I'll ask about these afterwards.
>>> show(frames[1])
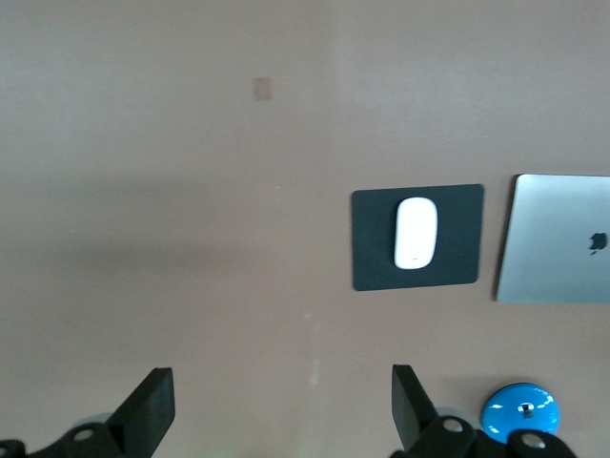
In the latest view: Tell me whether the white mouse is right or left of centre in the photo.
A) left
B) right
B

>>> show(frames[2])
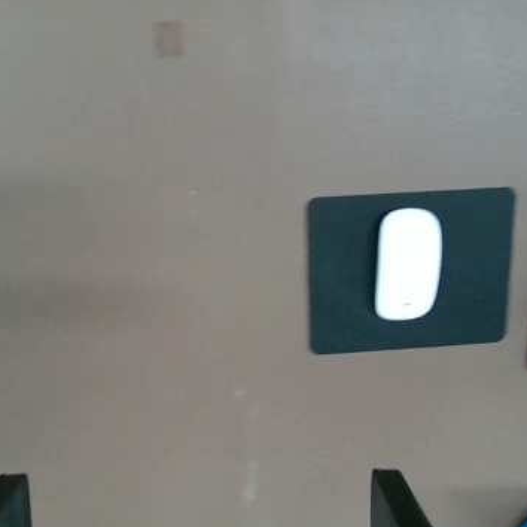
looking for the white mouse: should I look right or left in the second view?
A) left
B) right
B

